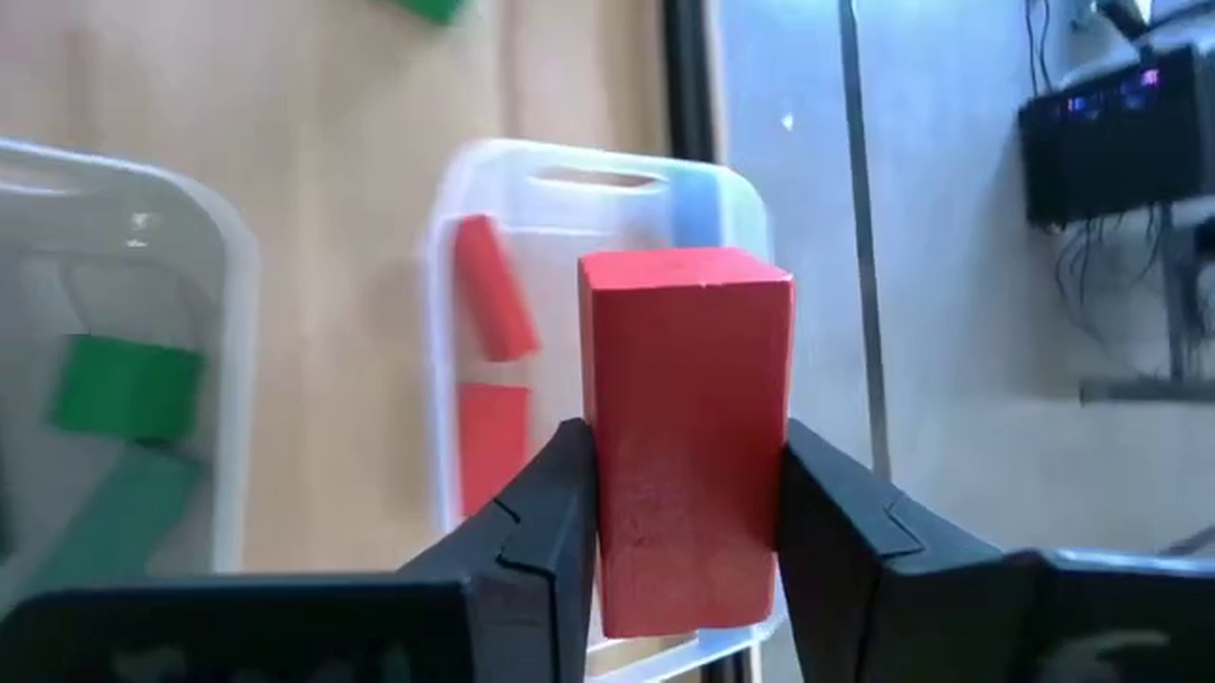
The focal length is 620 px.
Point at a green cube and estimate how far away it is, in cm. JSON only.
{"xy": [128, 382], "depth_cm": 20.0}
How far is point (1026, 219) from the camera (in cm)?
238.4
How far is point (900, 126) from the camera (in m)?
1.973
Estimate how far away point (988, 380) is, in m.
2.186
